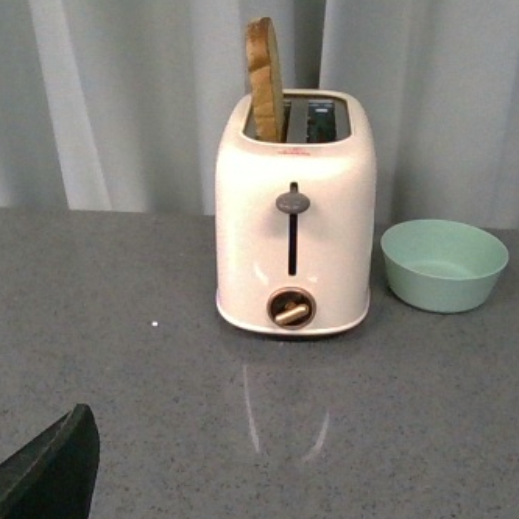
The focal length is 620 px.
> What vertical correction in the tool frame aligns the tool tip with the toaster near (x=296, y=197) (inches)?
Down: 3.5 inches
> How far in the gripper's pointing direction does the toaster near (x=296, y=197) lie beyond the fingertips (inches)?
Approximately 13.6 inches
